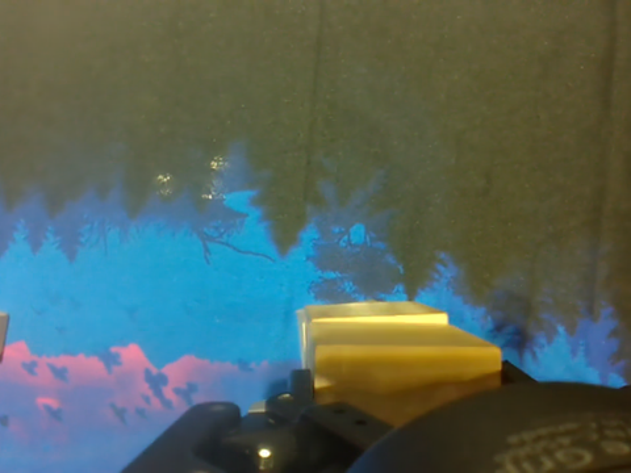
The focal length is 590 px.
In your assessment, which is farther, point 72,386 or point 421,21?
point 421,21

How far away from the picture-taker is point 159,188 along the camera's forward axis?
0.416m

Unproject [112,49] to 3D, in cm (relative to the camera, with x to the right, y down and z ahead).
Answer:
(-14.2, -13.1, 41.4)

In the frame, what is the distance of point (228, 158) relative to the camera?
16.57 inches

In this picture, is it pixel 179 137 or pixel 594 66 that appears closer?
pixel 179 137

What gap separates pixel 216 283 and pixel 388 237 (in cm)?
12.8

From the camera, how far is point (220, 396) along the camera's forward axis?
0.416m

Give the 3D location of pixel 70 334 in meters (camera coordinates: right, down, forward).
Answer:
(-0.170, 0.068, 0.408)

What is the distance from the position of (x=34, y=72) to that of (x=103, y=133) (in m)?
0.062

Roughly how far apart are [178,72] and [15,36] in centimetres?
11.3

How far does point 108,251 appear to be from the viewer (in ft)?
1.350

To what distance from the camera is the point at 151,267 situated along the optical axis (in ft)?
1.360

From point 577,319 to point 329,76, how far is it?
254mm

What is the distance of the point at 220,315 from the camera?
1.372 ft

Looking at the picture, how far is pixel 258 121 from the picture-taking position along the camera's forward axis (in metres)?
0.423

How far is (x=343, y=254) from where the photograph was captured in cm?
42.7

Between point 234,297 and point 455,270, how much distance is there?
161 millimetres

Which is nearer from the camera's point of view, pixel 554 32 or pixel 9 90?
pixel 9 90

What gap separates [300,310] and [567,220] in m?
0.207

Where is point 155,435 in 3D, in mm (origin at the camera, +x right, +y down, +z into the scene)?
(-111, 139, 412)

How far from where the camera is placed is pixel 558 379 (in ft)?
1.444
